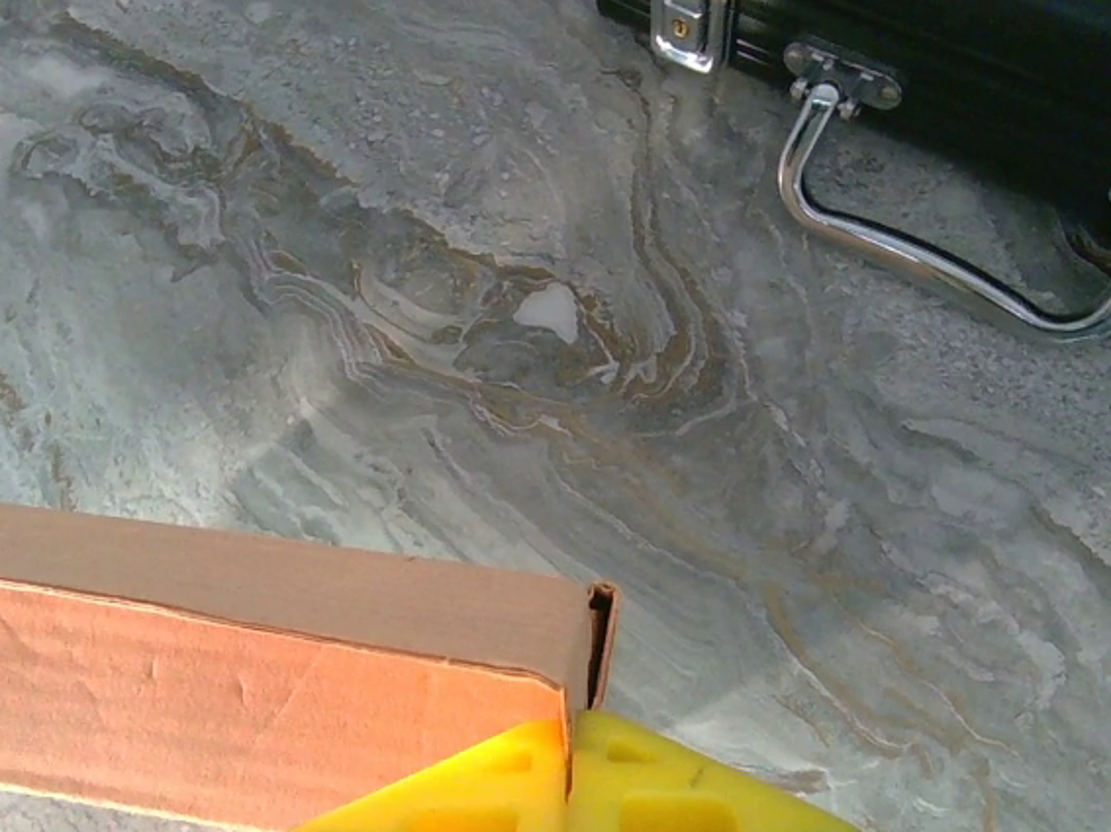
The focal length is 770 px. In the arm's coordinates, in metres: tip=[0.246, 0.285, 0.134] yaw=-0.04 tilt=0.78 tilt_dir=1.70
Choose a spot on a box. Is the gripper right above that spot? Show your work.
Box: pixel (236, 680)
Spot straight below the gripper: (639, 742)
Gap right in the picture ≈ -0.041 m
Gap up in the picture ≈ 0.009 m
Picture right, in the arm's axes = (cos(yaw), sin(yaw)) = (cos(-0.04), sin(-0.04)) = (0.999, -0.040)
Picture up, in the arm's axes = (-sin(yaw), cos(yaw)) = (0.040, 0.999)
Move = gap right × picture right + gap up × picture up = -0.041 × (0.999, -0.040) + 0.009 × (0.040, 0.999) = (-0.041, 0.011) m
Goal = tip + move = (0.246, 0.285) + (-0.041, 0.011) = (0.205, 0.296) m
Distance to move = √((-0.041)² + 0.011²) = 0.042 m
Lined up (within 0.02 m)? 0.042 ≥ 0.02, so no
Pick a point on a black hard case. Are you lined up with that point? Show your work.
Black hard case: pixel (1055, 92)
Spot straight below the gripper: (639, 742)
Gap right in the picture ≈ 0.113 m
Gap up in the picture ≈ 0.149 m
Picture right, in the arm's axes = (cos(yaw), sin(yaw)) = (cos(-0.04), sin(-0.04)) = (0.999, -0.040)
Picture up, in the arm's axes = (-sin(yaw), cos(yaw)) = (0.040, 0.999)
Move = gap right × picture right + gap up × picture up = 0.113 × (0.999, -0.040) + 0.149 × (0.040, 0.999) = (0.119, 0.144) m
Goal = tip + move = (0.246, 0.285) + (0.119, 0.144) = (0.365, 0.429) m
Distance to move = √(0.119² + 0.144²) = 0.187 m
Lined up (within 0.02 m)? 0.187 ≥ 0.02, so no
